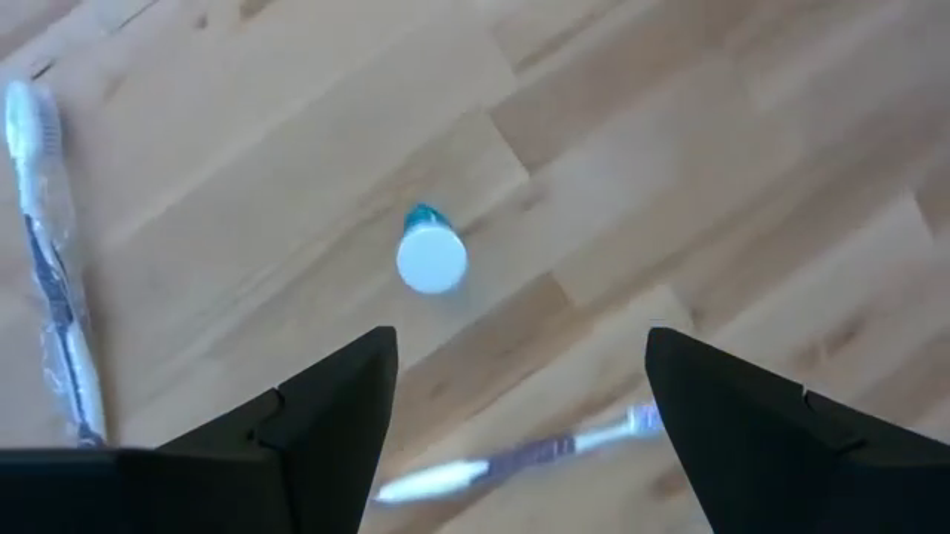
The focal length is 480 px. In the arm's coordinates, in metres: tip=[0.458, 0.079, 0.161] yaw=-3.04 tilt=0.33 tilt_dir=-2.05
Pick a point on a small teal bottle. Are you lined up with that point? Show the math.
Small teal bottle: pixel (432, 258)
Spot straight below the gripper: (447, 288)
Offset right in the image ≈ -0.016 m
Offset up in the image ≈ 0.020 m
Image right, in the arm's axes = (cos(yaw), sin(yaw)) = (cos(-3.04), sin(-3.04)) = (-0.995, -0.101)
Image up, in the arm's axes = (-sin(yaw), cos(yaw)) = (0.101, -0.995)
Move = offset right * image right + offset up * image up = -0.016 * (-0.995, -0.101) + 0.020 * (0.101, -0.995) = (0.018, -0.018) m
New position = tip + move = (0.458, 0.079) + (0.018, -0.018) = (0.476, 0.061) m
Distance to move = sqrt(0.018^2 + (-0.018)^2) = 0.025 m
Lined up (within 0.02 m)? 0.025 >= 0.02, so no
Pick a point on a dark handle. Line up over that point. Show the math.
Dark handle: pixel (54, 282)
Spot straight below the gripper: (447, 288)
Offset right in the image ≈ -0.183 m
Offset up in the image ≈ 0.006 m
Image right, in the arm's axes = (cos(yaw), sin(yaw)) = (cos(-3.04), sin(-3.04)) = (-0.995, -0.101)
Image up, in the arm's axes = (-sin(yaw), cos(yaw)) = (0.101, -0.995)
Move = offset right * image right + offset up * image up = -0.183 * (-0.995, -0.101) + 0.006 * (0.101, -0.995) = (0.183, 0.013) m
New position = tip + move = (0.458, 0.079) + (0.183, 0.013) = (0.641, 0.092) m
Distance to move = sqrt(0.183^2 + 0.013^2) = 0.183 m
Lined up to begin with (within 0.02 m)? 0.183 >= 0.02, so no
